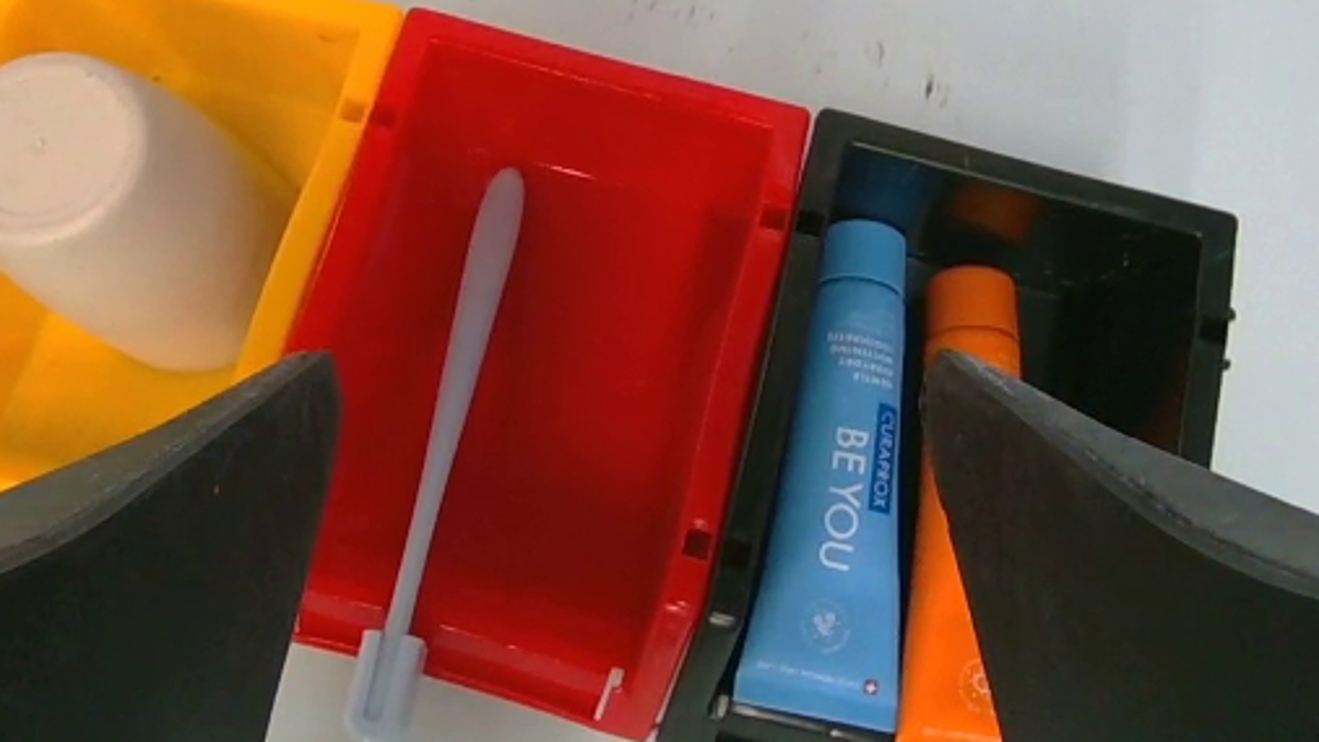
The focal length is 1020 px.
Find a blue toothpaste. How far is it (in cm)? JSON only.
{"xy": [823, 636], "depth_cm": 28.0}
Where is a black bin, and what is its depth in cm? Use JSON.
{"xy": [1119, 266], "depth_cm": 30.7}
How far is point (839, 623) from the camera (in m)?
0.282
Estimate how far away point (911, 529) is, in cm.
31.4
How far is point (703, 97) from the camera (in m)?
0.292
